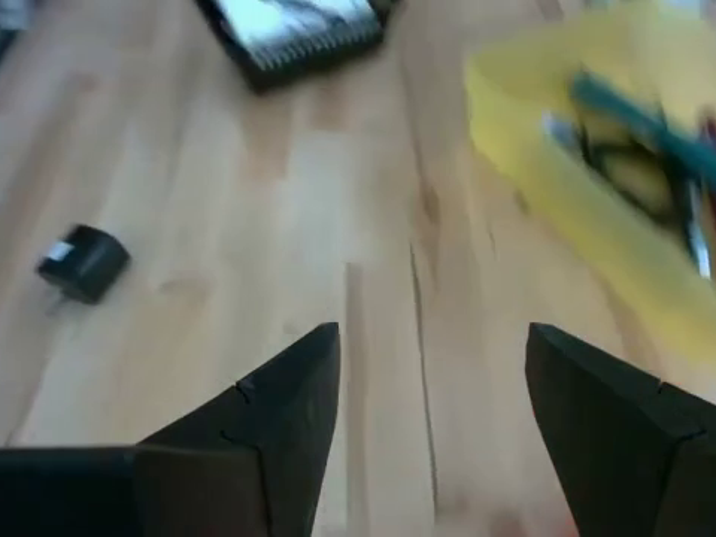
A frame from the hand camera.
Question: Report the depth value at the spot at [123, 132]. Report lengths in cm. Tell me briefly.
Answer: About 41.2 cm.

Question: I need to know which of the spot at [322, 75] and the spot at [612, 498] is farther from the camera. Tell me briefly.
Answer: the spot at [322, 75]

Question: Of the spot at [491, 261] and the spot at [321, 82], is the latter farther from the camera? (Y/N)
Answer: Y

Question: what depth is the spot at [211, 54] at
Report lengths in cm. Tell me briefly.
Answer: Roughly 46.5 cm.

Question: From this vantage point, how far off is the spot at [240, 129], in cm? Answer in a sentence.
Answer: Its depth is about 40.6 cm.

